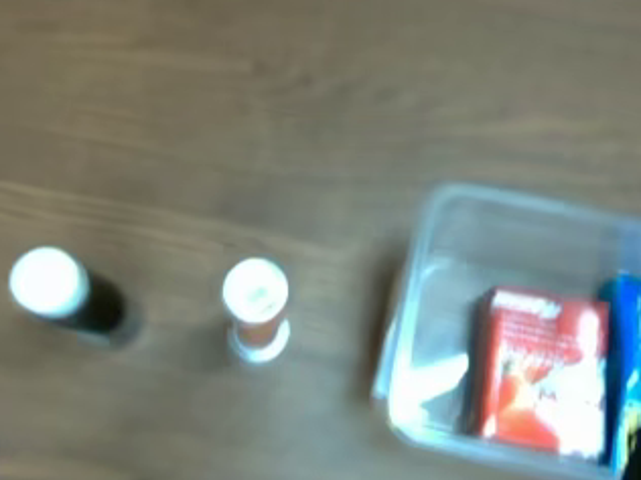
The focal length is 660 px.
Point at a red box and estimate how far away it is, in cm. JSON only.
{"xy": [544, 331], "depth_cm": 38.8}
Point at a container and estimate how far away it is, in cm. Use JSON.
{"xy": [495, 240], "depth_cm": 44.0}
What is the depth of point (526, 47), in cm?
48.7
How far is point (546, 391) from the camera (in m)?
0.38
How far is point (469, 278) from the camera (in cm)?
43.1
